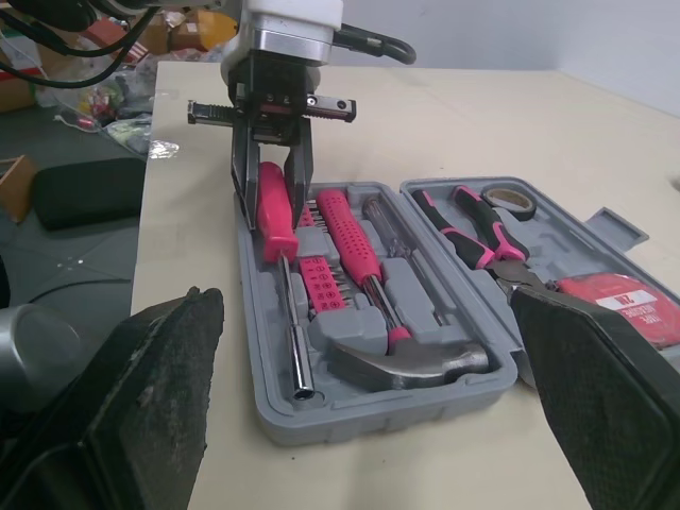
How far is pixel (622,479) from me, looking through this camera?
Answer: ~0.063m.
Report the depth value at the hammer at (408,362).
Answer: ~0.191m.
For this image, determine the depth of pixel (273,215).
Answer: ~0.247m.
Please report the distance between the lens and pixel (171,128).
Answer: ~0.429m.
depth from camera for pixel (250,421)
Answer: ~0.174m.
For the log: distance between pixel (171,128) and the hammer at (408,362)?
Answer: ~0.362m.
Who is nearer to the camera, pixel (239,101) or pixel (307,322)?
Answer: Pixel (307,322).
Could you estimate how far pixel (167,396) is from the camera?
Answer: ~0.067m.
